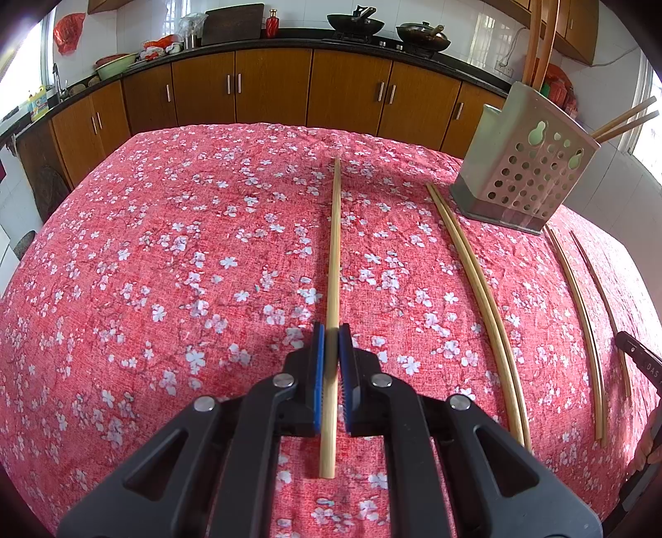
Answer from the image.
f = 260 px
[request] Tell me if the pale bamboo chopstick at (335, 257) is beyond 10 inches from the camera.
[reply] no
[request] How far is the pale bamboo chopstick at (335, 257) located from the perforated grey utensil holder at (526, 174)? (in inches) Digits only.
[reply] 7.8
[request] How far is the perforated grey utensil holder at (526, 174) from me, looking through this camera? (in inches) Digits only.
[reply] 6.8
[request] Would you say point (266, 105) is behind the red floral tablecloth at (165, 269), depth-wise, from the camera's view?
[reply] yes
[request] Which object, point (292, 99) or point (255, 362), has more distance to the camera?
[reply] point (292, 99)
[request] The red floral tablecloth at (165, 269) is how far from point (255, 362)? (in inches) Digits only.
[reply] 3.5
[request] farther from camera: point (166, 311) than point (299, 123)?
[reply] no
